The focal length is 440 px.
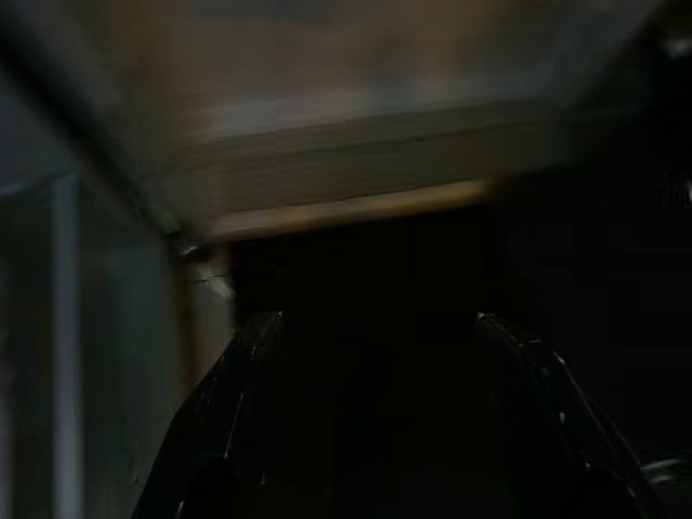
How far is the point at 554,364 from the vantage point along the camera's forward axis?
8.4cm

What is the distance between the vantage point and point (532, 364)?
85mm

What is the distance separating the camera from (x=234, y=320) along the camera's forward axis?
62.2 cm

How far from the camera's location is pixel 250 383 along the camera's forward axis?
81 mm

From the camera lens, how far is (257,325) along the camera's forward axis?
93 mm

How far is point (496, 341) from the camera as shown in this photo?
9.5cm

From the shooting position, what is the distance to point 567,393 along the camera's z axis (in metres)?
0.077

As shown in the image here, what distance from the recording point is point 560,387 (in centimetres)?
7.9

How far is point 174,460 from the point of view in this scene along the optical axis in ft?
0.220

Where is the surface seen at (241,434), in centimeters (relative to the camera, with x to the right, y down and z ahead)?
(-1.8, 2.9, 7.2)
